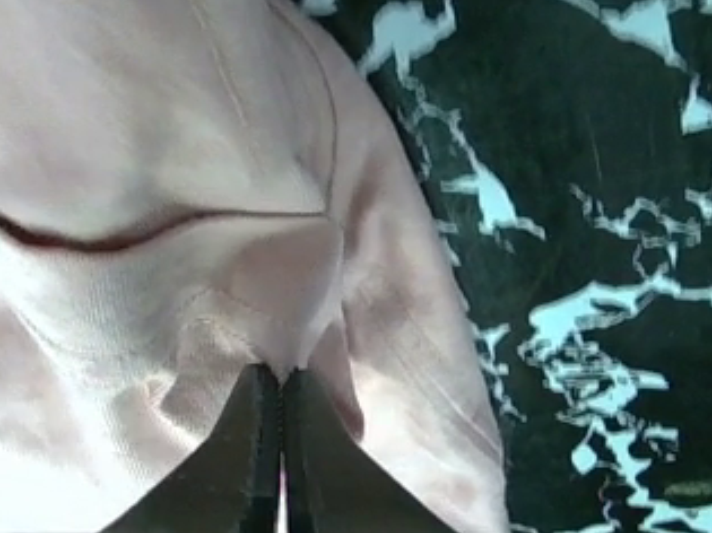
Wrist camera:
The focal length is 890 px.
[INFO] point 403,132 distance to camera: 0.149 m.
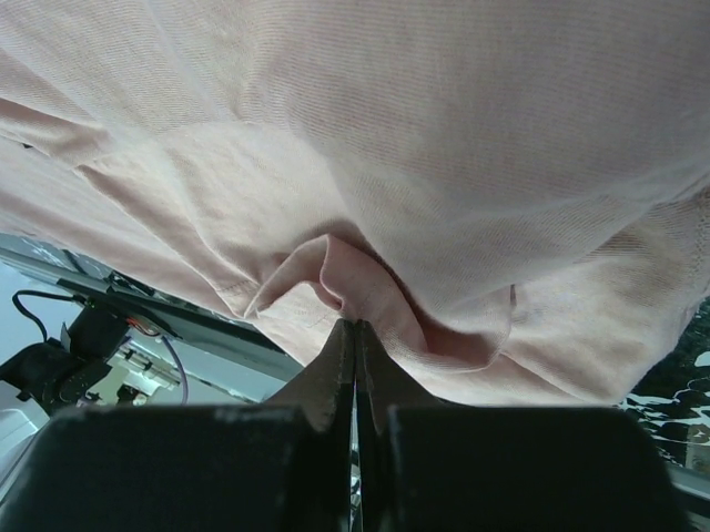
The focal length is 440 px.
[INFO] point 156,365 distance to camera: 1.442 m.
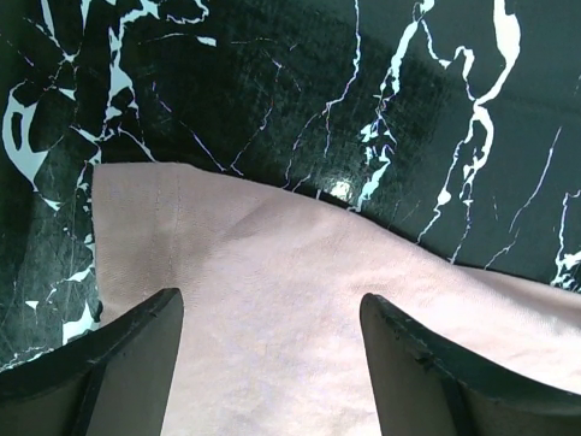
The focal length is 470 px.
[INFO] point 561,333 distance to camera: 0.256 m.
